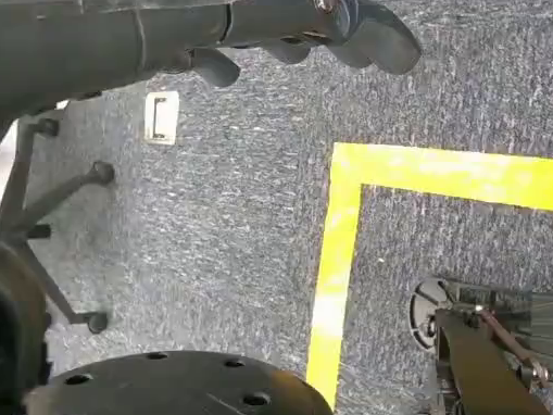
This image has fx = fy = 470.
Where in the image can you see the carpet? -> column 543, row 65
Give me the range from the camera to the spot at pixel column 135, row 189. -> From where the picture was taken, the spot at pixel column 135, row 189 is about 92.1 cm away.
